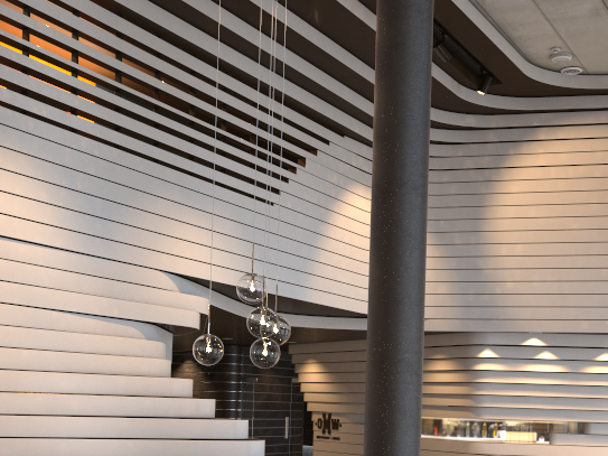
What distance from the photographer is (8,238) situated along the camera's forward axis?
27.0ft

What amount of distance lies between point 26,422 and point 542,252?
8.50 metres

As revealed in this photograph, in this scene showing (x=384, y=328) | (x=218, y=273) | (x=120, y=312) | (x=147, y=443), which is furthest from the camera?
(x=218, y=273)

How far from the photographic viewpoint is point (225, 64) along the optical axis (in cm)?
1107

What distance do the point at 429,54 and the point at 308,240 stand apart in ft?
19.7

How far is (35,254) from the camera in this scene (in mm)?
8398

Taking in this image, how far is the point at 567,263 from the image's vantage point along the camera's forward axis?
1391cm

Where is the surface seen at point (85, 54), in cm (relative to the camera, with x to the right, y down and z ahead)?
(-197, -154, 926)

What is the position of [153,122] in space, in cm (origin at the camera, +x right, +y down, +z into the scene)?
(-148, -102, 1004)

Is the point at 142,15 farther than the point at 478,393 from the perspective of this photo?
No

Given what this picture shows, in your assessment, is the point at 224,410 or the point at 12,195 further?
the point at 224,410

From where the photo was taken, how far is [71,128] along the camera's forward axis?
8.97m

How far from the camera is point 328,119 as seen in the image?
1297 centimetres

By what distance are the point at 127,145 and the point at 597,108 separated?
7.26 meters

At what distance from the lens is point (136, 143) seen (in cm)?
969

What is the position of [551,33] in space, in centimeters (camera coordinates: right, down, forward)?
(298, -230, 1242)

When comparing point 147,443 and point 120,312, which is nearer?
point 147,443

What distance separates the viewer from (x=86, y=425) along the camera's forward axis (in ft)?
26.2

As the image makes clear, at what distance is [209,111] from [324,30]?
1.67 metres

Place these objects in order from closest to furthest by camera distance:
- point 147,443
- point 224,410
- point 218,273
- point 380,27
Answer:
point 380,27, point 147,443, point 218,273, point 224,410

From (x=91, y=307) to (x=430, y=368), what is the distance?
25.0 ft

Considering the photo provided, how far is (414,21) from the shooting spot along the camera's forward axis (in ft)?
22.0

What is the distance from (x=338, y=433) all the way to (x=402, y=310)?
11471 mm
